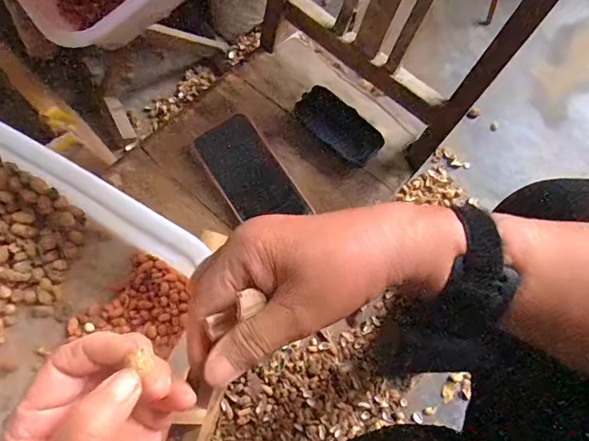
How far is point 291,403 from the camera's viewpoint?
0.722 metres

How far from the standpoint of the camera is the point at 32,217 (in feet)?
1.441

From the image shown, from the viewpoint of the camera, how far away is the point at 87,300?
442 mm

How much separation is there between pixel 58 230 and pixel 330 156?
0.310 m

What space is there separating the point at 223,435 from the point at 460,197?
0.590m

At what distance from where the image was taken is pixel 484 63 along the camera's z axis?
1.421ft

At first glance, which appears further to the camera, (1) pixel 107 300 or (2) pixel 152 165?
(2) pixel 152 165

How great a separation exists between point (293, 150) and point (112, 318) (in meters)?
0.273

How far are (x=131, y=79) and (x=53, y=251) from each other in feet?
1.756

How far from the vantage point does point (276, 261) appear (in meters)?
0.221

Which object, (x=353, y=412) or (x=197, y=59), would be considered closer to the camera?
(x=353, y=412)

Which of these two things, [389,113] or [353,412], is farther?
[353,412]

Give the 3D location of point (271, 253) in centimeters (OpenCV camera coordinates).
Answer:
(-1.2, 1.7, 22.1)

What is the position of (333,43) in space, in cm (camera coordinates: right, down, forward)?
(4.6, -20.6, 51.2)

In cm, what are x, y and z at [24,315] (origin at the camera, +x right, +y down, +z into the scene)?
(-26.9, 9.4, 43.5)

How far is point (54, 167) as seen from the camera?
40.6 cm

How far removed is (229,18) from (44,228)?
23.44 inches

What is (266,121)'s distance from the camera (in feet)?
1.749

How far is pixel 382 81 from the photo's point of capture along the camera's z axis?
507 millimetres

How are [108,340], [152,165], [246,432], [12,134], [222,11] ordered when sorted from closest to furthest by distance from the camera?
1. [108,340]
2. [12,134]
3. [152,165]
4. [246,432]
5. [222,11]

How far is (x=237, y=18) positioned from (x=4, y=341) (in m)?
0.692

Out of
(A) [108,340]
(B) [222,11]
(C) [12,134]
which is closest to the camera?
(A) [108,340]

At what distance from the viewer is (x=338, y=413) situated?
727 mm
